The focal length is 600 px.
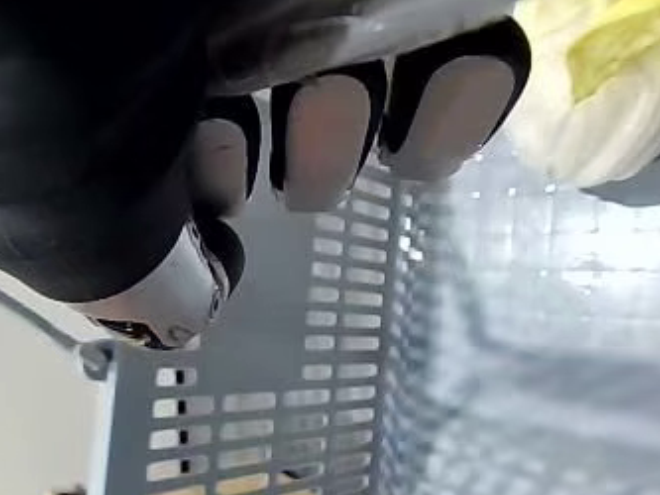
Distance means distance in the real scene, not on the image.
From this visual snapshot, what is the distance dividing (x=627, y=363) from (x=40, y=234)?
0.27 metres

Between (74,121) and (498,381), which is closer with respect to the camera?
(74,121)

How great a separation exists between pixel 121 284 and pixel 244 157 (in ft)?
0.11

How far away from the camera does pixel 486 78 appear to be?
0.10 meters

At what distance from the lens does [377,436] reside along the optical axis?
345 millimetres

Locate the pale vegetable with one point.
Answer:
(643, 52)

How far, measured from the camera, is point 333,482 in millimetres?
324

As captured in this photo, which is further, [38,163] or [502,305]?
[502,305]

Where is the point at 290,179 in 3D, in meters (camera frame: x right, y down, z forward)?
(-0.008, -0.013, 0.115)

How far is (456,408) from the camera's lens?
32.6cm

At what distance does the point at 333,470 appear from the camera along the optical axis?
1.064ft

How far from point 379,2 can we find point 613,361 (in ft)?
0.84

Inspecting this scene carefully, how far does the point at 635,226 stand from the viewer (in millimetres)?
281

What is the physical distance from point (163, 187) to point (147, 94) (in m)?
0.02

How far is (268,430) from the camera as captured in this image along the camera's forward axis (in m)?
0.30

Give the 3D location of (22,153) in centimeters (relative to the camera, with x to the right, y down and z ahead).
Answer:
(-3.2, -1.0, 5.8)

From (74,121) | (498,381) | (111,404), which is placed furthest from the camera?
(498,381)

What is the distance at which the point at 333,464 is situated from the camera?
32.5 centimetres
